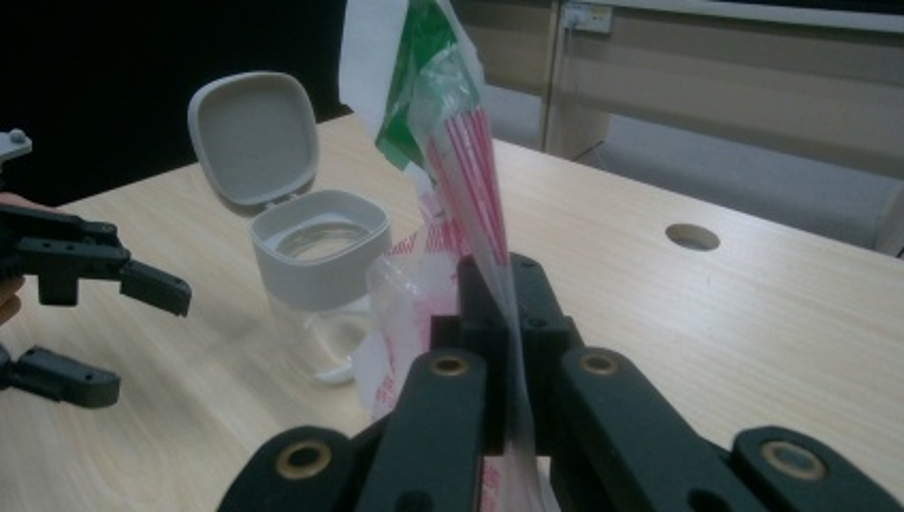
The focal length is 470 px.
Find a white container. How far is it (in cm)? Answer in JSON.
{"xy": [318, 229], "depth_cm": 31.0}
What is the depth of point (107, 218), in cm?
48.7
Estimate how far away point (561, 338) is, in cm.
7.8
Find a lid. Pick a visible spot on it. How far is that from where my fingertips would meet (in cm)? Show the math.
Where the fingertips would meet: at (488, 283), depth ≈ 11.2 cm
Lid: at (252, 126), depth ≈ 27.5 cm
Forward = object depth - fingertip depth = 27.5 - 11.2 = 16.3 cm
Right of the fingertips ≈ -12.7 cm
Down from the fingertips ≈ -8.4 cm
Total distance = √(forward² + right² + down²) = √(16.3² + (-12.7)² + (-8.4)²) = 22.3 cm
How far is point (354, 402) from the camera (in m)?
0.296
